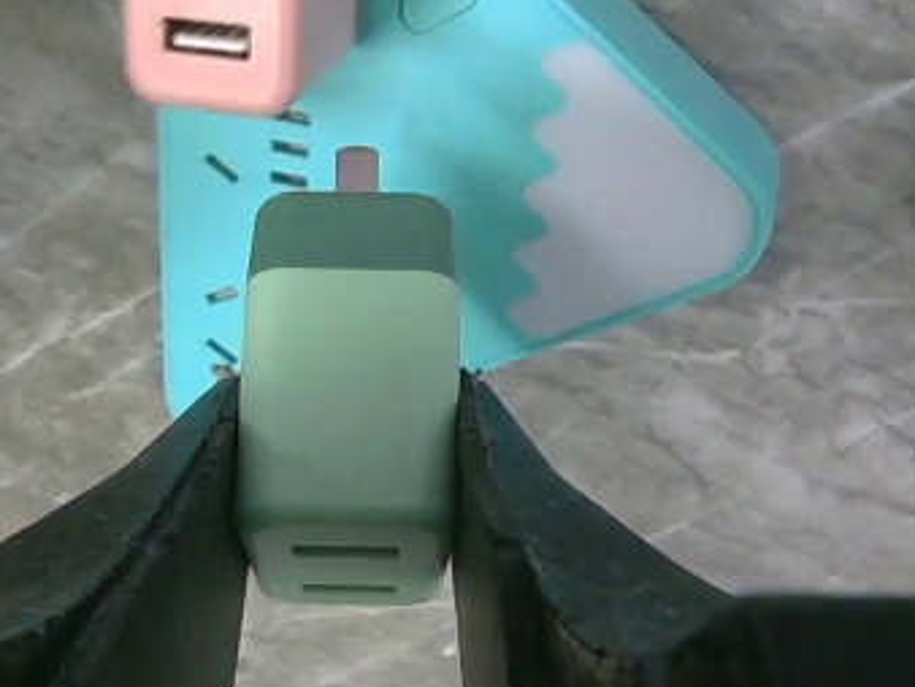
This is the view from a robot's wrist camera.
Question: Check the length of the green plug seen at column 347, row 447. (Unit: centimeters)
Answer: 6.3

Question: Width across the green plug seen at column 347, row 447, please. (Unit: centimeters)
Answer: 2.5

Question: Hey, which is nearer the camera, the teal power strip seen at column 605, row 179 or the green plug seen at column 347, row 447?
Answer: green plug

